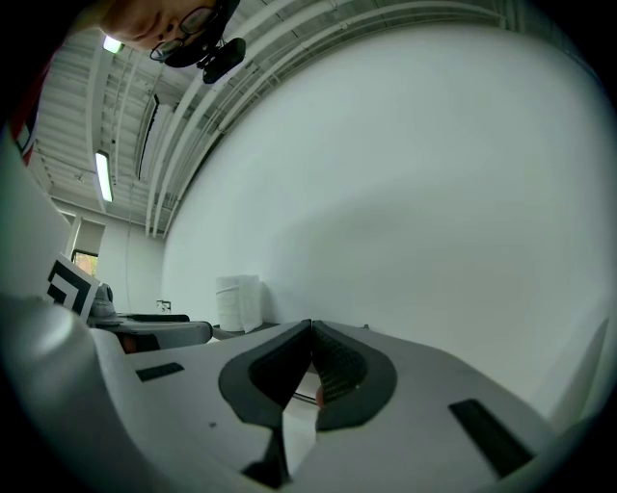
can see the roll - Yes.
